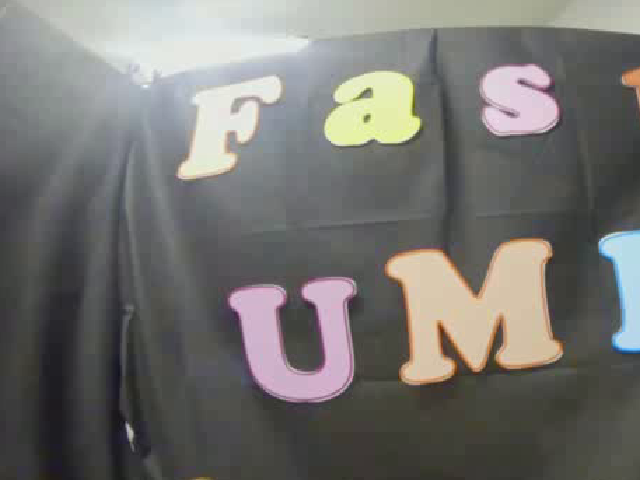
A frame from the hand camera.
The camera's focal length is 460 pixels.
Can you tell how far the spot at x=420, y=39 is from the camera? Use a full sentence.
From the viewpoint of this photo, the spot at x=420, y=39 is 112.4 centimetres away.
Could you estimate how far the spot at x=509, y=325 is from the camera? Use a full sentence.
The estimated depth of the spot at x=509, y=325 from the camera is 87.2 centimetres.
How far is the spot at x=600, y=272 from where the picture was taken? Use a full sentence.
The spot at x=600, y=272 is at a depth of 83.0 centimetres.
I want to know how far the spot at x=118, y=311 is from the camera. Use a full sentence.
From the lens, the spot at x=118, y=311 is about 118.0 centimetres away.
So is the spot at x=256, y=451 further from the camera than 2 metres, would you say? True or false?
False.
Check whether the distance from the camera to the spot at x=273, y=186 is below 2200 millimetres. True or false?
True.
